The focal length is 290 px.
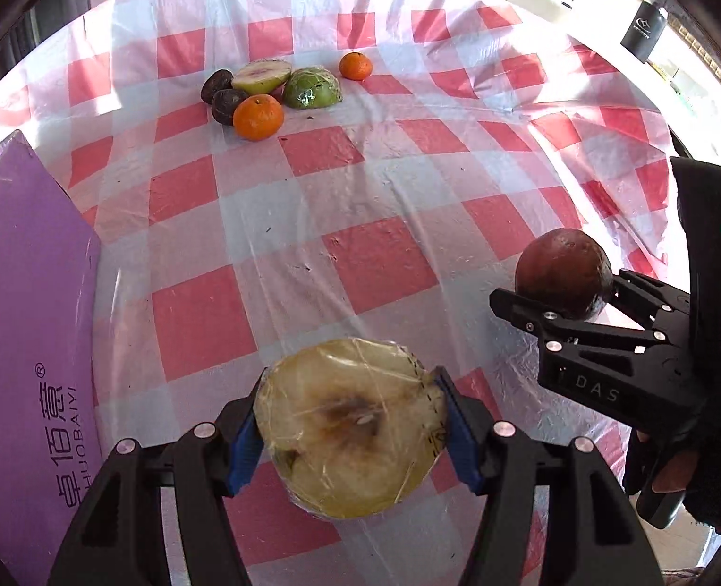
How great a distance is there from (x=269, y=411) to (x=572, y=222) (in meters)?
0.310

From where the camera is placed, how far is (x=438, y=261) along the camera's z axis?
18.3 centimetres

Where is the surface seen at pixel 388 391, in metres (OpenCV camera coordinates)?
(0.009, 0.033, 0.093)

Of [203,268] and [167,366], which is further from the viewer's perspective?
[203,268]

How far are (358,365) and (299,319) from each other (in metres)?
0.065

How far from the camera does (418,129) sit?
244mm

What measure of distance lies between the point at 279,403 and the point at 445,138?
269 millimetres

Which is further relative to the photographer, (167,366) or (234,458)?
(167,366)

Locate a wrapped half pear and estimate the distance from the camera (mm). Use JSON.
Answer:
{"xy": [350, 426], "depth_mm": 85}

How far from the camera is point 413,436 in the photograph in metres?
0.085

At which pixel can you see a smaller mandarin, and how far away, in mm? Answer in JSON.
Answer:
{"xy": [355, 66], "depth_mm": 255}

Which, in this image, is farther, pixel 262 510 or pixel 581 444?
pixel 262 510

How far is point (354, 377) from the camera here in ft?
0.310

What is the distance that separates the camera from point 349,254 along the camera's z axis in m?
0.175

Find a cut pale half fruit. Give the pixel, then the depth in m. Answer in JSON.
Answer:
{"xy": [262, 76], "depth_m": 0.212}

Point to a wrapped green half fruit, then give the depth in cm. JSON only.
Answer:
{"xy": [312, 88], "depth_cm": 21.8}

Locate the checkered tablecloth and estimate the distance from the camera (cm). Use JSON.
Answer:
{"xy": [376, 189], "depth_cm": 20.1}

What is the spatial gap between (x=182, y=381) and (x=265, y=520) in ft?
0.279

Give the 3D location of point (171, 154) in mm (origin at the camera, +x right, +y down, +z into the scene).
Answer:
(-162, -122, 193)

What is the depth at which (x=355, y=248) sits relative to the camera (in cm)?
17.7

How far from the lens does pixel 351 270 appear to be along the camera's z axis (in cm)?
17.0

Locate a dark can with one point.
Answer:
(643, 30)

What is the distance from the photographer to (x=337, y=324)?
0.156m
